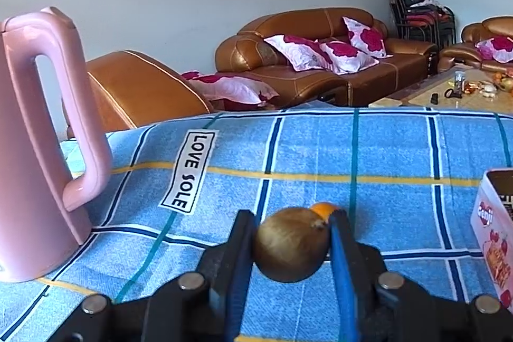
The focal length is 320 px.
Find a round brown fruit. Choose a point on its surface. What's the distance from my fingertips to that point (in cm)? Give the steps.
Where the fingertips would meet: pixel (290, 222), depth ≈ 13.1 cm
Round brown fruit: pixel (289, 244), depth ≈ 10.2 cm
Forward = object depth - fingertip depth = 10.2 - 13.1 = -2.9 cm
Right of the fingertips ≈ 0.0 cm
Down from the fingertips ≈ 0.0 cm
Total distance = √(forward² + right² + down²) = √((-2.9)² + 0.0² + 0.0²) = 2.9 cm
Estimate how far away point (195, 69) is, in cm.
237.3
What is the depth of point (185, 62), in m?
2.306
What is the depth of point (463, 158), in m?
0.278
